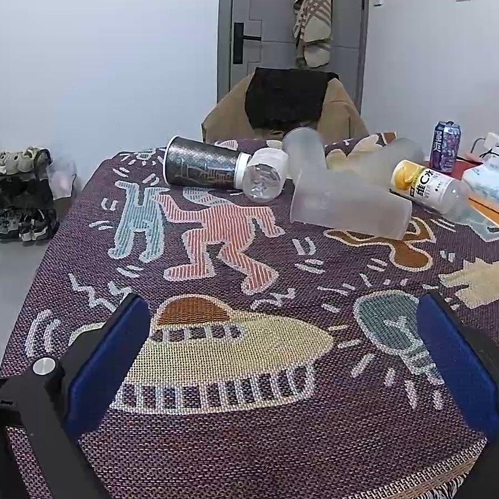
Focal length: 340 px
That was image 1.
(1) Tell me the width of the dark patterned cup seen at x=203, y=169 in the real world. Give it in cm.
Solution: 7.2 centimeters
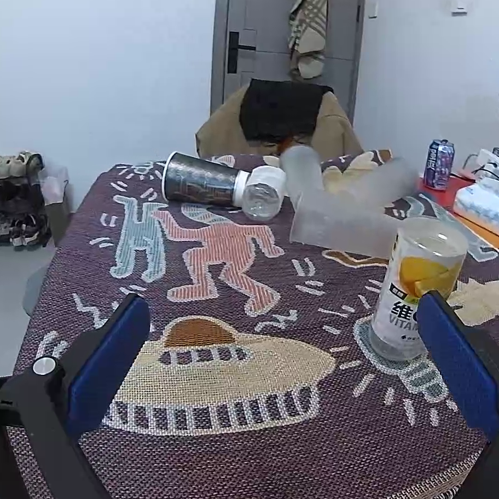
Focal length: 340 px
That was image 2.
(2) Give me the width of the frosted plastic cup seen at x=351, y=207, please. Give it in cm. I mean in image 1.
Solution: 7.7 centimeters
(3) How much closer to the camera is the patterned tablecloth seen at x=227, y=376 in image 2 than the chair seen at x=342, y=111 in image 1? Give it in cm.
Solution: 81.3 centimeters
